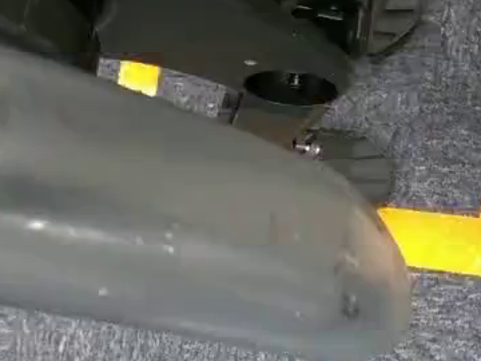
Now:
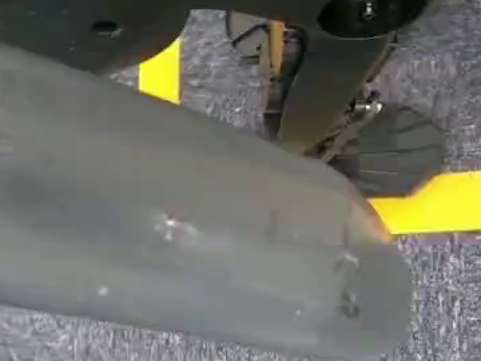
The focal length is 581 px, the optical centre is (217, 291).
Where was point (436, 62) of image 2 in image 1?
[402, 98]
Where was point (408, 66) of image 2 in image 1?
[376, 96]
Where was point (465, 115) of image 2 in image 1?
[418, 156]
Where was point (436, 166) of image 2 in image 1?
[382, 199]
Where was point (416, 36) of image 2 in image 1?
[388, 70]
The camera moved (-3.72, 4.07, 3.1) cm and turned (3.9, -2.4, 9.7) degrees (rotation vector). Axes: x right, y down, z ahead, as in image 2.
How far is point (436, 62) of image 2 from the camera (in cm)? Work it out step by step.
Same point in image 1: (402, 98)
Lens distortion: small
With the camera's turn undone = (402, 98) rotated by (-3.9, 2.4, -9.7) degrees = (393, 109)
Parallax in y = 109 − 62 = 47 px
Pixels from centre = 109 − 291 = -182 px
Depth = (focal length × move down − pixels from centre × move ahead) ÷ parallax = (581 × 4.07 − (-182) × 3.1) ÷ 47 = (2364.67 − (-564.2)) ÷ 47 = 2928.87 ÷ 47 = 62.3 cm
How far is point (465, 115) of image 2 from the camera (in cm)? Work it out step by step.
Same point in image 1: (418, 156)
Lens distortion: small
With the camera's turn undone = (418, 156) rotated by (-3.9, 2.4, -9.7) degrees = (420, 162)
Parallax in y = 162 − 115 = 47 px
Pixels from centre = 162 − 291 = -129 px
Depth = (focal length × move down − pixels from centre × move ahead) ÷ parallax = (581 × 4.07 − (-129) × 3.1) ÷ 47 = (2364.67 − (-399.9)) ÷ 47 = 2764.57 ÷ 47 = 58.8 cm
